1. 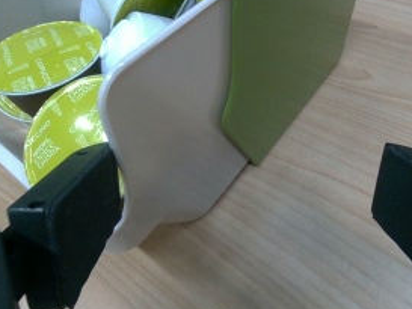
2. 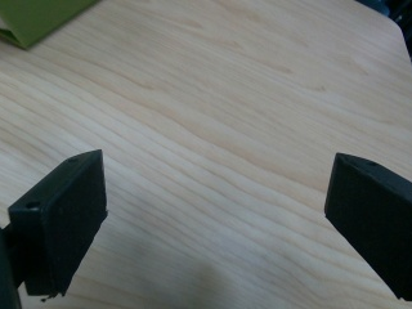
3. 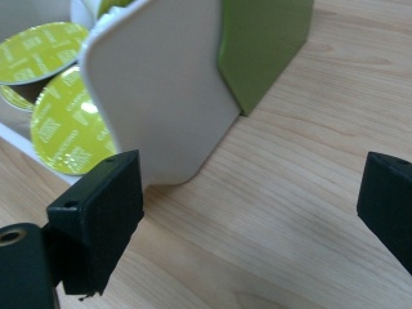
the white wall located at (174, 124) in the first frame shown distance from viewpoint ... 0.099 meters.
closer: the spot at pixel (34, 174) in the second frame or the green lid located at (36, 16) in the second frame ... The spot at pixel (34, 174) in the second frame.
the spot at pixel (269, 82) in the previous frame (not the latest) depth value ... 0.221 meters.
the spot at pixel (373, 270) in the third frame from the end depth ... 0.155 meters.
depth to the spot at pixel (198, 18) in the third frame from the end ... 0.084 meters.
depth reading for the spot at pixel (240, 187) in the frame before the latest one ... 0.156 meters.
